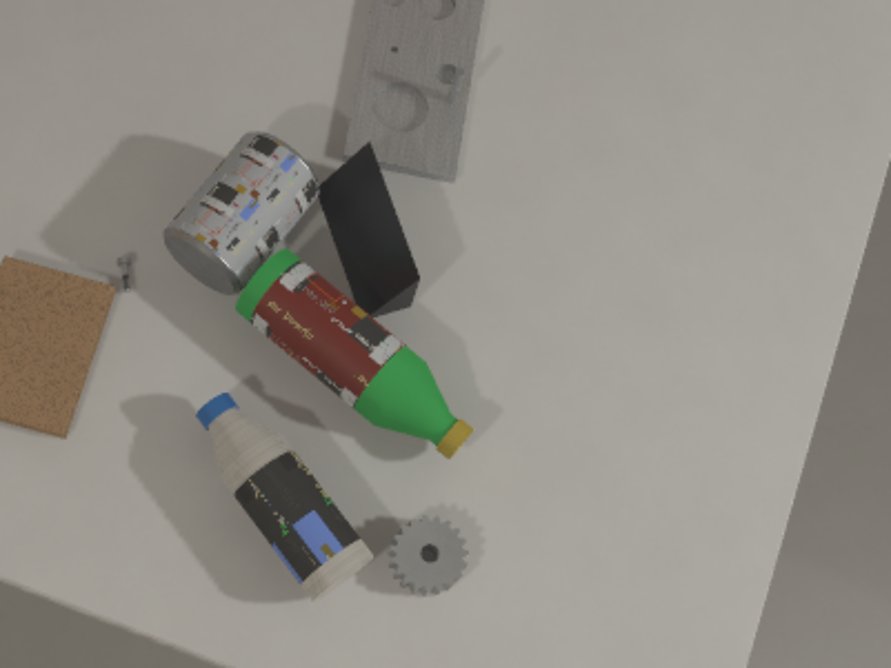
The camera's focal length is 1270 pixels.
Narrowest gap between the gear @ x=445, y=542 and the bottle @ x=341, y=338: 4 cm
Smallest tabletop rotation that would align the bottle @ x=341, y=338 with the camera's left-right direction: 39 degrees
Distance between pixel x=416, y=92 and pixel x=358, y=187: 12 cm
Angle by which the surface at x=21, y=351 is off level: 0 degrees
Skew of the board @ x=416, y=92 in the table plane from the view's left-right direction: 82 degrees
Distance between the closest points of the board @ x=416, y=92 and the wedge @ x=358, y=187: 1 cm
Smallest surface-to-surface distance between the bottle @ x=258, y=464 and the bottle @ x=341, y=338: 5 cm
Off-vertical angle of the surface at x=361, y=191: 34 degrees
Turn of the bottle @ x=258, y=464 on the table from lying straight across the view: 52 degrees
